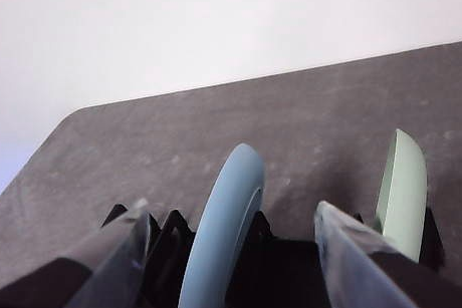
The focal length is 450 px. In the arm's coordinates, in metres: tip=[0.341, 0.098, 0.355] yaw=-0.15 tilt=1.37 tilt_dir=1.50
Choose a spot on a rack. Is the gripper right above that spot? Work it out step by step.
Rack: at (281, 275)
Going straight down, the gripper lands: below the image
Gap right in the image: about -0.066 m
Gap up in the image: about 0.232 m
Image right, in the arm's axes = (cos(yaw), sin(yaw)) = (cos(-0.15), sin(-0.15)) = (0.989, -0.149)
Image up, in the arm's axes = (-sin(yaw), cos(yaw)) = (0.149, 0.989)
Move = gap right * image right + gap up * image up = -0.066 * (0.989, -0.149) + 0.232 * (0.149, 0.989) = (-0.031, 0.239) m
Goal = tip + move = (0.341, 0.098) + (-0.031, 0.239) = (0.310, 0.337) m
Distance to move = sqrt((-0.031)^2 + 0.239^2) = 0.241 m
Lined up (within 0.02 m)? 0.241 >= 0.02, so no
